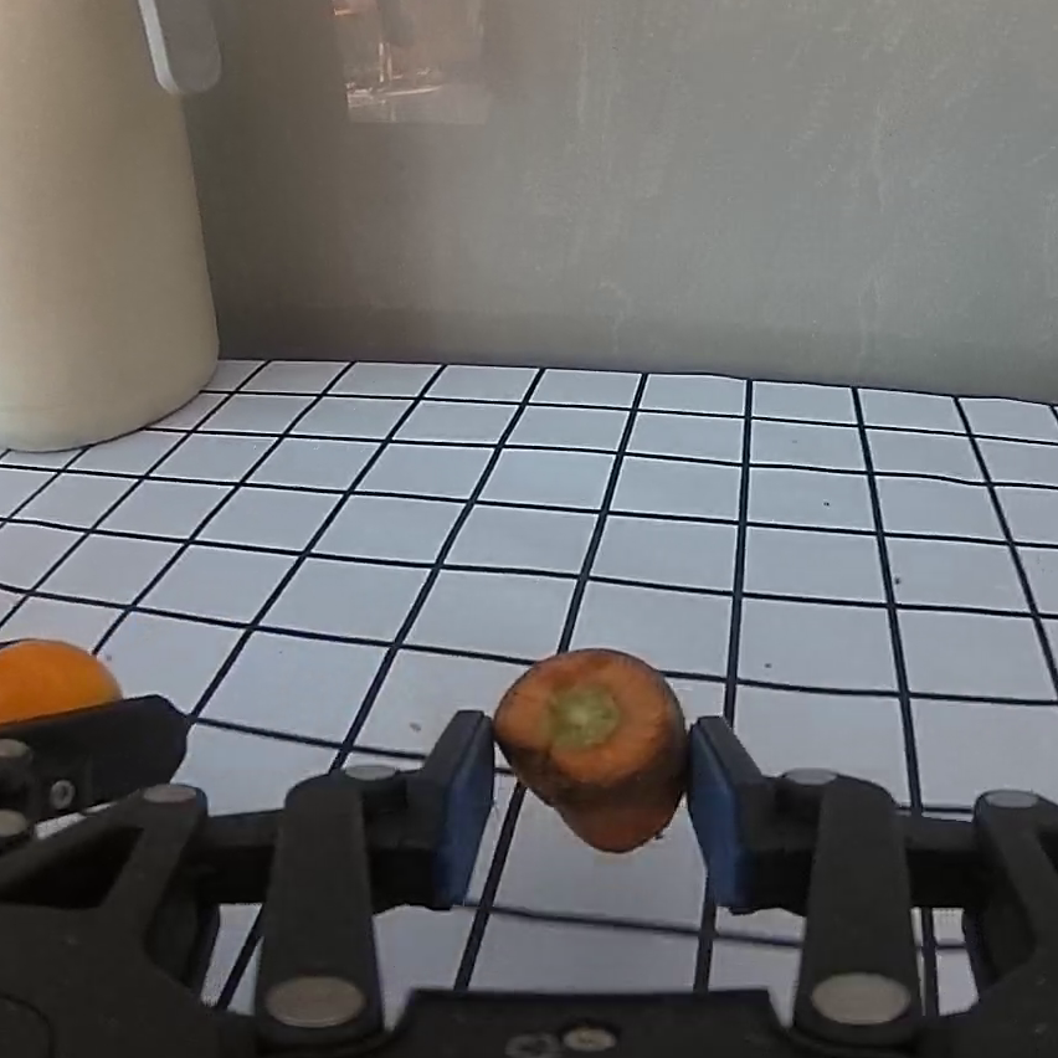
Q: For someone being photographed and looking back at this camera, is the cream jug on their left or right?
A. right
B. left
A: A. right
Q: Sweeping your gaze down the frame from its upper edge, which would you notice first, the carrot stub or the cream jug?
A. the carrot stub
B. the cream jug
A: B. the cream jug
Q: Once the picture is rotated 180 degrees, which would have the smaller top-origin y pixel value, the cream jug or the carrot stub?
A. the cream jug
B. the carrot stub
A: B. the carrot stub
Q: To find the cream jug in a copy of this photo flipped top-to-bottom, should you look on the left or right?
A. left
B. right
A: A. left
